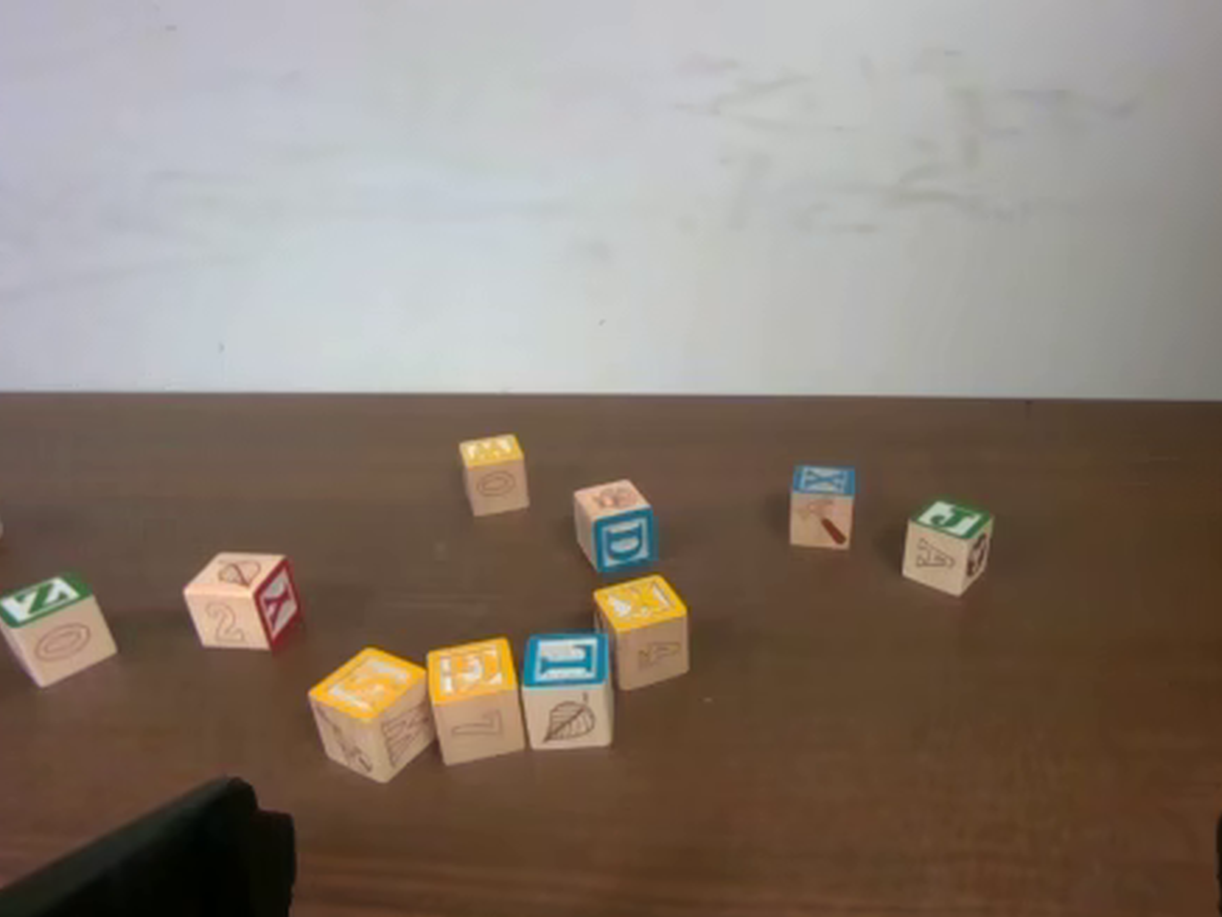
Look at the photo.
**Question:** If the photo were cut vertically halfway between the cube @ (51, 618) and the block @ (368, 702), would the cube @ (51, 618) be on the left or right piece?
**Answer:** left

**Question:** If someone who confuses left with right were asked to point at the object on the left here, which would they point at, the block @ (368, 702) or the cube @ (51, 618)?
**Answer:** the block

